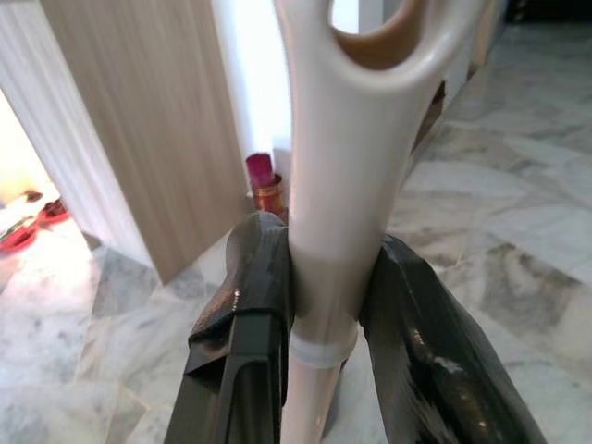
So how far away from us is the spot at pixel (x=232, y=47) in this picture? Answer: Around 1.103m
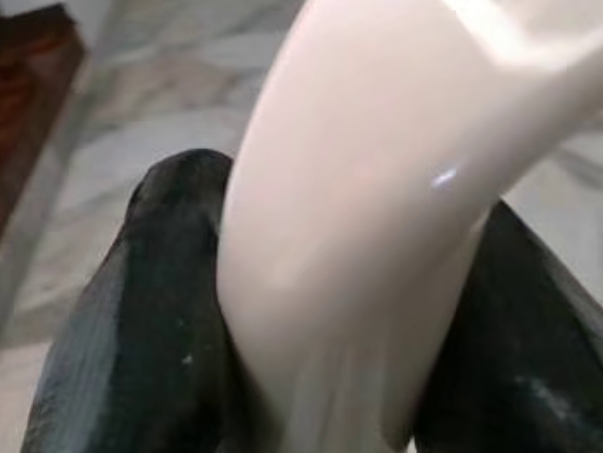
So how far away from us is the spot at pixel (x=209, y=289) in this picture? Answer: Around 0.064m
